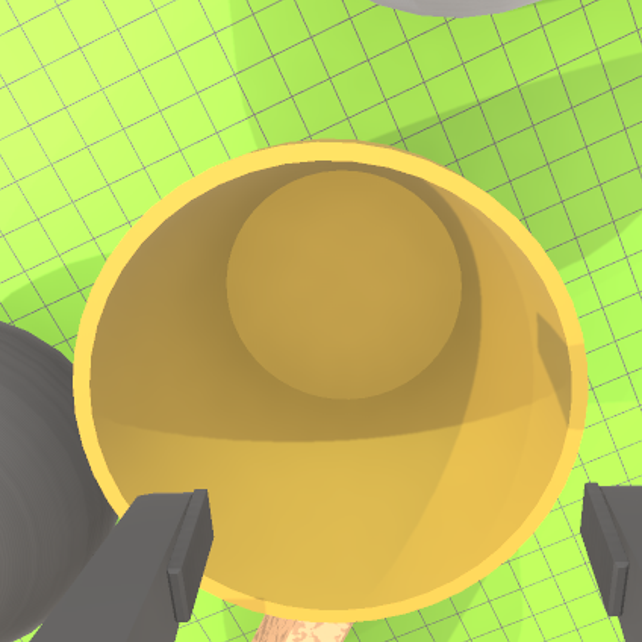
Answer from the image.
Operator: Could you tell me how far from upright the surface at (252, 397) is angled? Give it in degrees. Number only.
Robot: 10
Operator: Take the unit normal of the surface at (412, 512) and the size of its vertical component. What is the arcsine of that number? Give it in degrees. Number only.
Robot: 6
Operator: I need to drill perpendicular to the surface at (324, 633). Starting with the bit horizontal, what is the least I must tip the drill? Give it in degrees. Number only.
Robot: 90
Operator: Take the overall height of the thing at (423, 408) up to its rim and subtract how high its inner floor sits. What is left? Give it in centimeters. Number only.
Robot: 6.8
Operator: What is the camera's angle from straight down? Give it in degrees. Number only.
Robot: 16
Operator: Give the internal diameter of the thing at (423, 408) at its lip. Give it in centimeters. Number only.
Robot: 6.8
